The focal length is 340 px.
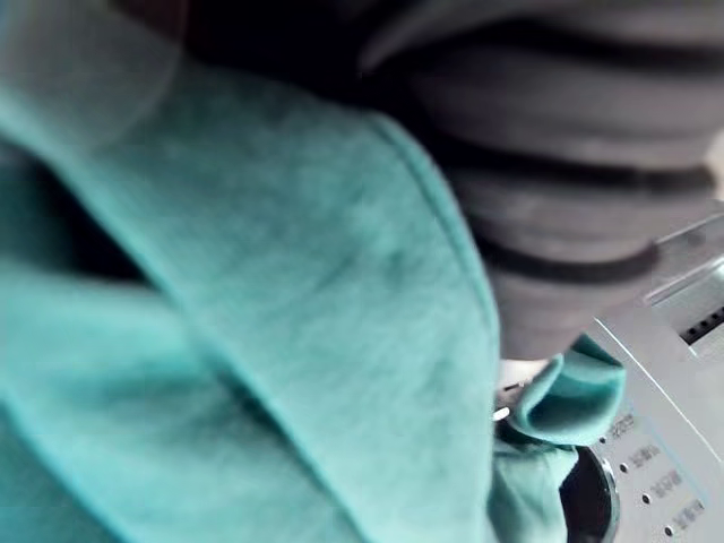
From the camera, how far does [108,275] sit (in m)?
0.04

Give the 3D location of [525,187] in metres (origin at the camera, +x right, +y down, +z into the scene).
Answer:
(0.024, -0.015, 0.052)

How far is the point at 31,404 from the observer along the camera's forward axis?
0.04 meters

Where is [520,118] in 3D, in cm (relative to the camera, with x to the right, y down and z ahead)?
(2.1, -2.3, 4.8)

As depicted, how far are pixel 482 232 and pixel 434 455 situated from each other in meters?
0.04

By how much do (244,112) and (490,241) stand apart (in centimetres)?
4.4

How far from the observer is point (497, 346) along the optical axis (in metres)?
0.08

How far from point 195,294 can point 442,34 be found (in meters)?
0.05

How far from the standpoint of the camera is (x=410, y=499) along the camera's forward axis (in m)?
0.06

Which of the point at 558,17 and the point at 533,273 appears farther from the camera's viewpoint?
the point at 533,273

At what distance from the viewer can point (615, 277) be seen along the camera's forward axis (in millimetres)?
64

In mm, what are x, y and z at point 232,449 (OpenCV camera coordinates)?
(-18, 22, 45)

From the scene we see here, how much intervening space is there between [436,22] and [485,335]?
50mm

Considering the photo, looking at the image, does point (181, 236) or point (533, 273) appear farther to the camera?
point (533, 273)

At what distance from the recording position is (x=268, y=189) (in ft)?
0.14

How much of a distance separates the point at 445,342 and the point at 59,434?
5.4 centimetres

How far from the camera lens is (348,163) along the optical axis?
0.05m

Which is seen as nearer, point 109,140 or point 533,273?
point 109,140

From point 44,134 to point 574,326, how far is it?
0.09 meters

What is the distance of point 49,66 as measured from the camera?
5.0 cm

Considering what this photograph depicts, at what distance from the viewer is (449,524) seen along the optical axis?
2.52 inches
